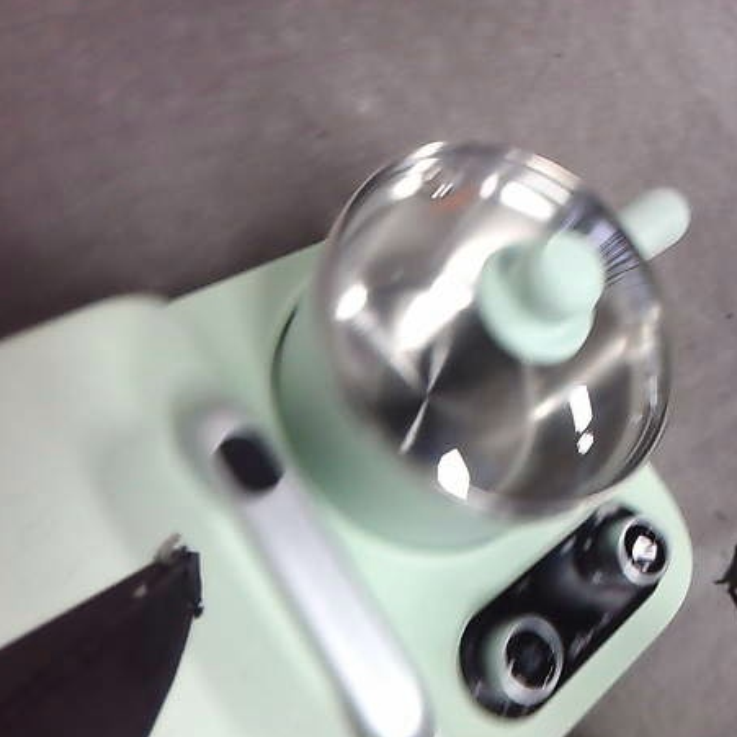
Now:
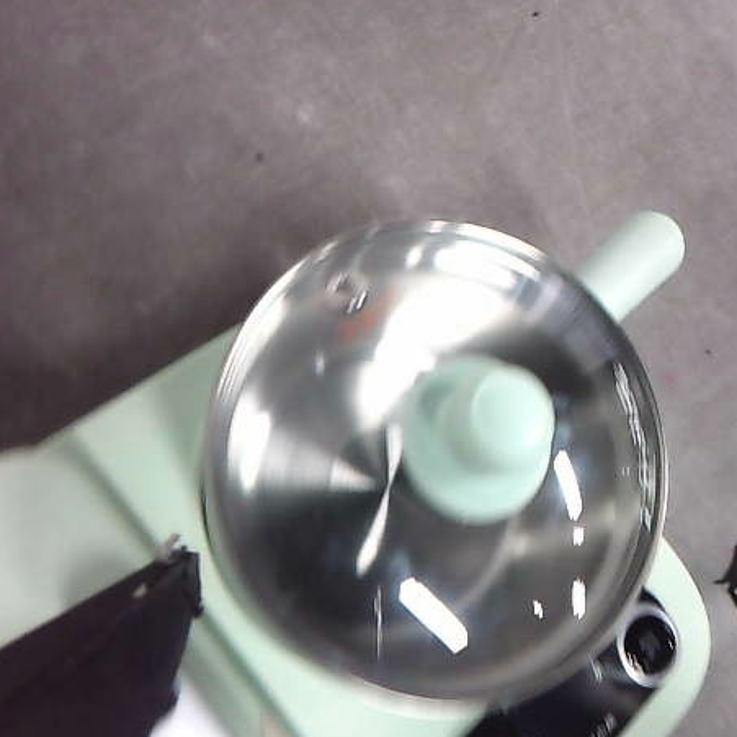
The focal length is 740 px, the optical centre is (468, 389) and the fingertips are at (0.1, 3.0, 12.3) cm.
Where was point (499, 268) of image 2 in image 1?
[550, 205]
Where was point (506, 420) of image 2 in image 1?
[568, 267]
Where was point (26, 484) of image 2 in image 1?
[152, 330]
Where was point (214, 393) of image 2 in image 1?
[329, 237]
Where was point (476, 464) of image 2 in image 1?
[539, 307]
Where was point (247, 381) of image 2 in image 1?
[354, 237]
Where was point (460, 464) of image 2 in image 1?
[526, 308]
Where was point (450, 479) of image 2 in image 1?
[517, 322]
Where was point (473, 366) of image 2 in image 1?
[538, 240]
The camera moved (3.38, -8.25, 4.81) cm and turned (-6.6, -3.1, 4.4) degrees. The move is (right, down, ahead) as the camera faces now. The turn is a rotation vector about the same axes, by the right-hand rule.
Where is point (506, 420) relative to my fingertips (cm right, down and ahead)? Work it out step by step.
Same point in image 1: (568, 267)
Lens distortion: small
Without the rotation = (568, 267) rotated by (6.6, 3.1, -4.4) degrees = (599, 167)
Shift in y = 167 - 420 = -253 px
Pixels from centre = 167 - 389 = -222 px
Depth = (focal length * move down - pixels from centre * move ahead) / shift = (740 * (-8.25) - (-222) * 4.81) / (-253) = (-6105 - (-1067.82)) / (-253) = -5037.18 / (-253) = 19.9 cm
Right of the camera = (x - centre x) * depth / focal length = (506 - 468) * 19.9 / 740 = 1.0 cm
Down from the camera = (y - centre y) * depth / focal length = (420 - 389) * 19.9 / 740 = 0.8 cm
Offset = (right, down, depth) - fingertips = (1.0, 0.8, 19.9) - (0.1, 3.0, 12.3) = (0.9, -2.2, 7.6) cm
Would the fingertips close on that exact spot? no
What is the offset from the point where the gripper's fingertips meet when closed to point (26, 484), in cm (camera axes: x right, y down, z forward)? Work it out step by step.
Same point in image 1: (152, 330)
Lens distortion: small
Without the rotation = (152, 330) rotated by (6.6, 3.1, -4.4) degrees = (188, 268)
Shift in y = 268 - 484 = -216 px
Pixels from centre = 268 - 389 = -121 px
Depth = (focal length * move down - pixels from centre * move ahead) / shift = (740 * (-8.25) - (-121) * 4.81) / (-216) = (-6105 - (-582.01)) / (-216) = -5522.99 / (-216) = 25.6 cm
Right of the camera: about -15.1 cm
Down from the camera: about 3.3 cm
Offset = (right, down, depth) - fingertips = (-15.1, 3.3, 25.6) - (0.1, 3.0, 12.3) = (-15.2, 0.3, 13.3) cm
Would the fingertips close on that exact spot? no
